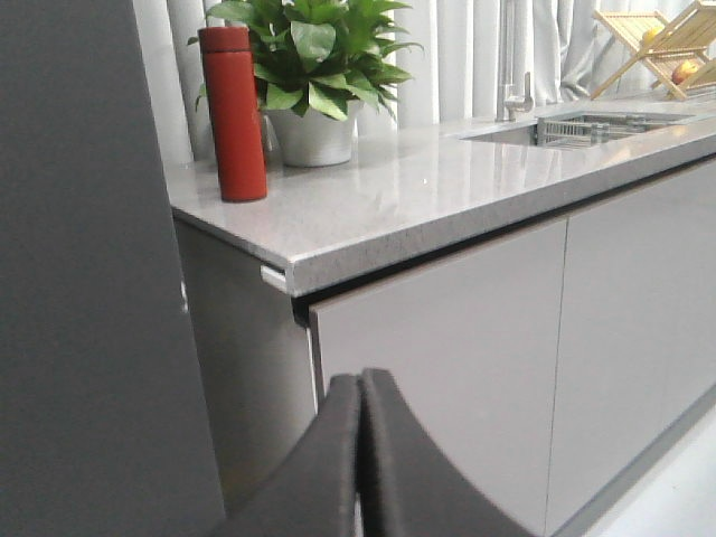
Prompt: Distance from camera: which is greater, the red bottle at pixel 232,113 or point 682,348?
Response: point 682,348

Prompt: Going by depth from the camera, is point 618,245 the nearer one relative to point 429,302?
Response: No.

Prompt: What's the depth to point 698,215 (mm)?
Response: 1247

